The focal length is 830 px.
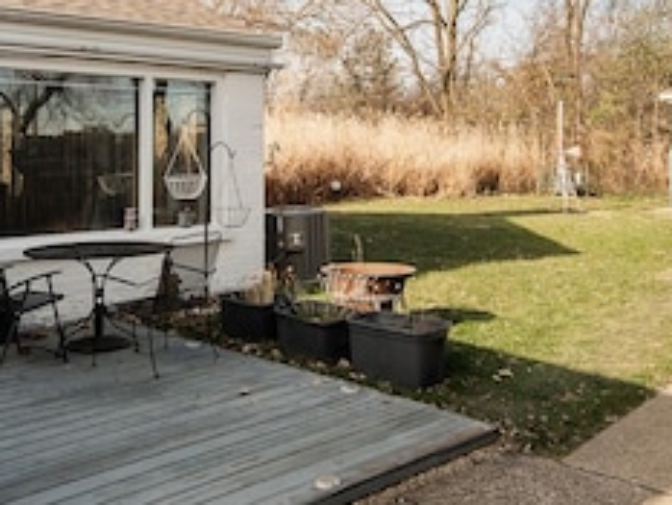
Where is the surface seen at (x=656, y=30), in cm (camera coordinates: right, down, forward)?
(918, -644, 2320)

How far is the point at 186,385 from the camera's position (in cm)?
566

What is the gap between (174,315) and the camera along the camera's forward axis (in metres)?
7.79

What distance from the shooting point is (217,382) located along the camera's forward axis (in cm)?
573

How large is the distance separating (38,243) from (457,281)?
180 inches

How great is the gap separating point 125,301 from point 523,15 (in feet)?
66.8

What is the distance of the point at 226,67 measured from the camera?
27.2 ft

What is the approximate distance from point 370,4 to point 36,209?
63.8 ft

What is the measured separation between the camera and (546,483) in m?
4.34

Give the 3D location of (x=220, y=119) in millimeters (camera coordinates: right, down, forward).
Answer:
(-1193, -1388, 8367)

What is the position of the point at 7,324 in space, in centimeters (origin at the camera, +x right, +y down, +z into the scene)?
(-261, 53, 666)

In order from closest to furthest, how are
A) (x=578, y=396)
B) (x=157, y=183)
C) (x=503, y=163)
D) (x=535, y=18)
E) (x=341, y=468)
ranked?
(x=341, y=468) → (x=578, y=396) → (x=157, y=183) → (x=503, y=163) → (x=535, y=18)

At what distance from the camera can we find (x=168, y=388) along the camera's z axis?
5.60 m

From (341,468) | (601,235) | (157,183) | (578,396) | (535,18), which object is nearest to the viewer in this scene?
(341,468)

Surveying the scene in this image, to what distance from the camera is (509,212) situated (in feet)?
56.0

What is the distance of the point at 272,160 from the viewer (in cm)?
1798

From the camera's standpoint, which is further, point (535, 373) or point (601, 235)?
point (601, 235)

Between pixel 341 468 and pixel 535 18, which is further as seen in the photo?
pixel 535 18

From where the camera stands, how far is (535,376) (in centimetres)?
610

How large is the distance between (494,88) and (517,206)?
7493mm

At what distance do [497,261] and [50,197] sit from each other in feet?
19.2

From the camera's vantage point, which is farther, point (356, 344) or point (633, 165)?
point (633, 165)

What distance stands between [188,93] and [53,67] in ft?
4.74
